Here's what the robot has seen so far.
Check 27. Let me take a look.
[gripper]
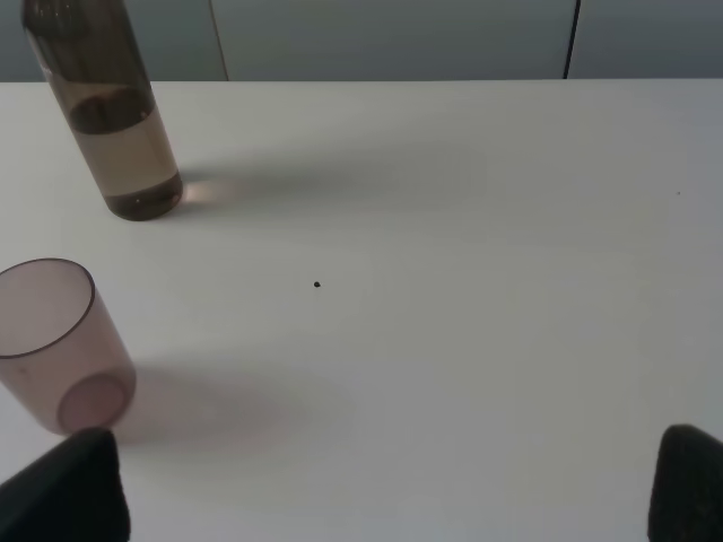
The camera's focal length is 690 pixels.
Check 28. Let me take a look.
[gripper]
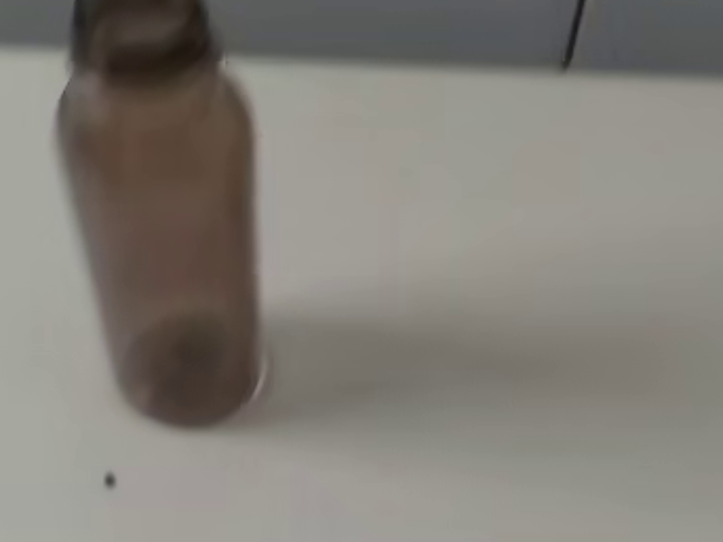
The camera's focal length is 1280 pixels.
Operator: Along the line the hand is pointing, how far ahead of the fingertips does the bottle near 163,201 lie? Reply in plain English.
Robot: Measured along the approach axis, the fingertips are short of the bottle near 163,201 by 27.0 cm.
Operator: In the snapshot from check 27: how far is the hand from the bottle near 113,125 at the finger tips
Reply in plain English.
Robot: The straight-line distance between the gripper tips and the bottle near 113,125 is 43.6 cm.
